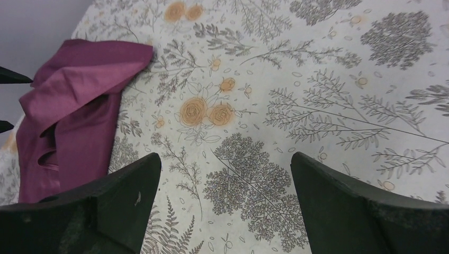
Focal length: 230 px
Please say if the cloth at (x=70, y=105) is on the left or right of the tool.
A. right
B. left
B
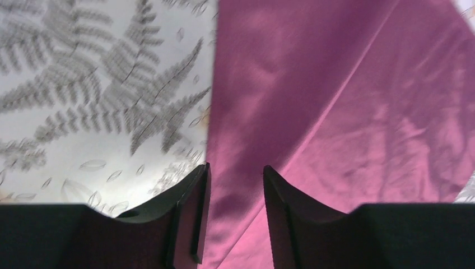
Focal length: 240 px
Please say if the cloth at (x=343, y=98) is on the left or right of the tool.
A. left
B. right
B
